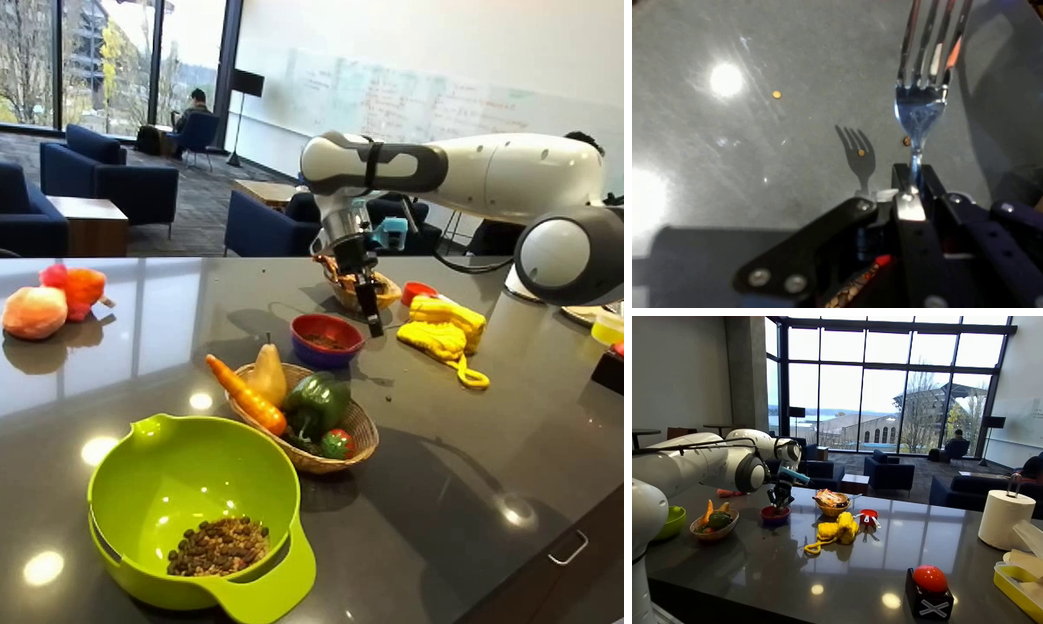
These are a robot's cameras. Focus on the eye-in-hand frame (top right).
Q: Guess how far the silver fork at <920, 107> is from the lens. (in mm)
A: roughly 148 mm
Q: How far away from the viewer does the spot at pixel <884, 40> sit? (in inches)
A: roughly 11.4 in
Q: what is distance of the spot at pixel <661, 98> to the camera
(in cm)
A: roughly 20.4 cm
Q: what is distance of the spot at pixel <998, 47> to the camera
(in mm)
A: roughly 359 mm
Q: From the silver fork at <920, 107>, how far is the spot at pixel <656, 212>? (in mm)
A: roughly 160 mm
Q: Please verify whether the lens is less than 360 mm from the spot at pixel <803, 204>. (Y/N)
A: Y
